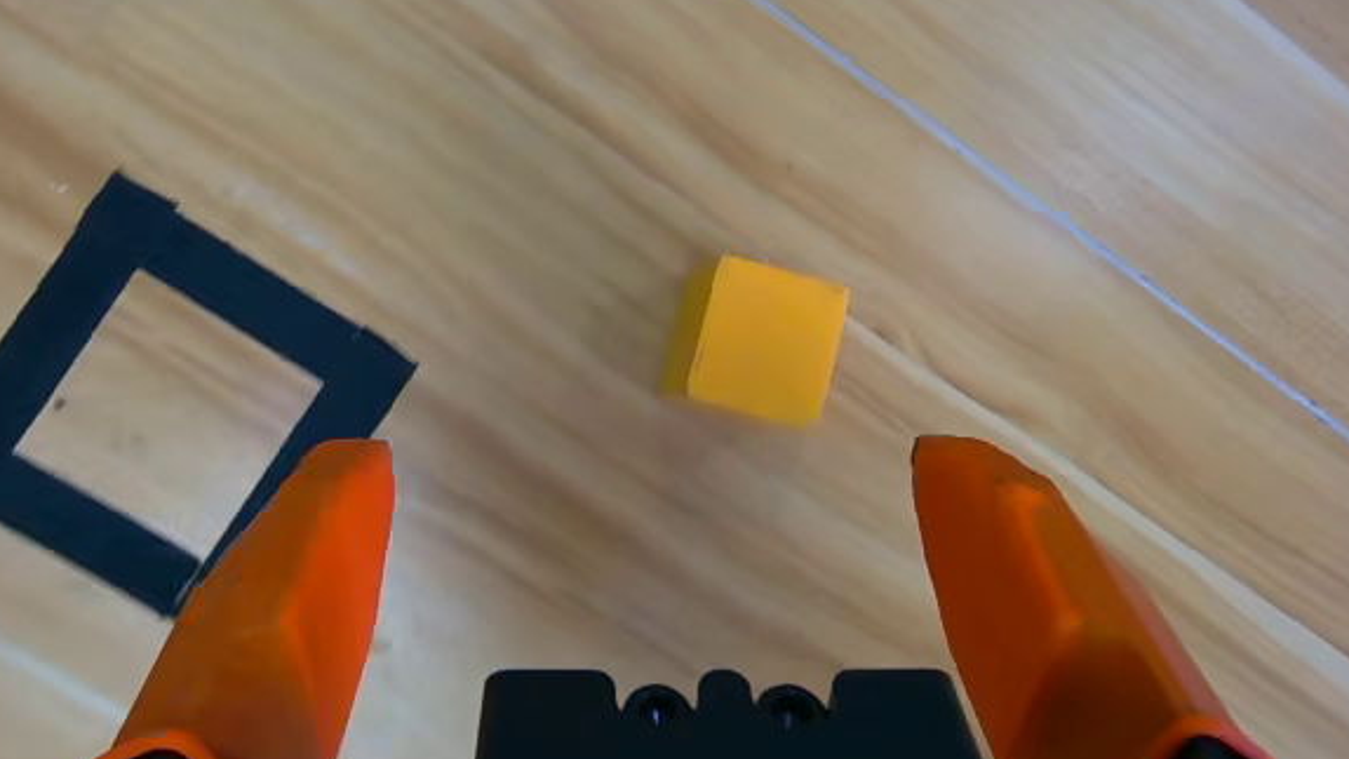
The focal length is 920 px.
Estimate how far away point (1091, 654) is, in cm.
10.1
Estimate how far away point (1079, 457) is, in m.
0.30
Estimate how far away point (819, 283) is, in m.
0.25
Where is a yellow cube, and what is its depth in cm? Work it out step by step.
Pixel: (757, 339)
Opposite edges: (735, 414), (775, 267)
Size in pixels = √((775 - 735)² + (414 - 267)²) = 152 px
Real size ≈ 4.1 cm
Distance = focal length · real size / size in pixels = 920 · 4.1 / 152 = 24.8 cm
